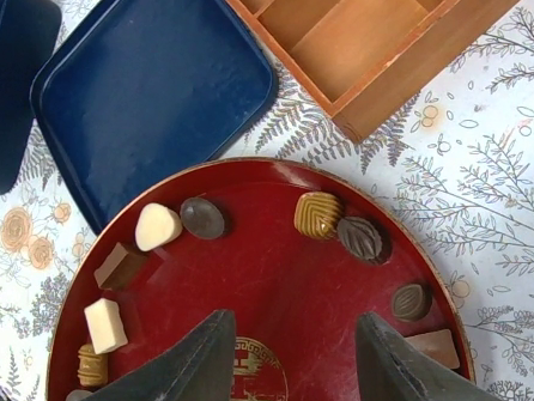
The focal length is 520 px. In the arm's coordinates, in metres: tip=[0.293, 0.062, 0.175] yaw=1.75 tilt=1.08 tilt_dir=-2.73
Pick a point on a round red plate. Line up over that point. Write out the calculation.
Round red plate: pixel (293, 284)
Where the gripper would land: (412, 333)
Offset right in the image ≈ -0.073 m
Offset up in the image ≈ 0.033 m
Image right, in the arm's axes = (cos(yaw), sin(yaw)) = (cos(1.75), sin(1.75)) = (-0.178, 0.984)
Image up, in the arm's axes = (-sin(yaw), cos(yaw)) = (-0.984, -0.178)
Move = offset right × image right + offset up × image up = -0.073 × (-0.178, 0.984) + 0.033 × (-0.984, -0.178) = (-0.019, -0.078) m
Goal = tip + move = (0.293, 0.062) + (-0.019, -0.078) = (0.274, -0.016) m
Distance to move = √((-0.019)² + (-0.078)²) = 0.080 m
Already lined up (within 0.02 m)? 0.080 ≥ 0.02, so no
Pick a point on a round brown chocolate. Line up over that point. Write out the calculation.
Round brown chocolate: pixel (360, 238)
Where the gripper would land: (412, 333)
Offset right in the image ≈ -0.025 m
Offset up in the image ≈ 0.055 m
Image right, in the arm's axes = (cos(yaw), sin(yaw)) = (cos(1.75), sin(1.75)) = (-0.178, 0.984)
Image up, in the arm's axes = (-sin(yaw), cos(yaw)) = (-0.984, -0.178)
Move = offset right × image right + offset up × image up = -0.025 × (-0.178, 0.984) + 0.055 × (-0.984, -0.178) = (-0.050, -0.034) m
Goal = tip + move = (0.293, 0.062) + (-0.050, -0.034) = (0.243, 0.028) m
Distance to move = √((-0.050)² + (-0.034)²) = 0.060 m
Already lined up (within 0.02 m)? 0.060 ≥ 0.02, so no
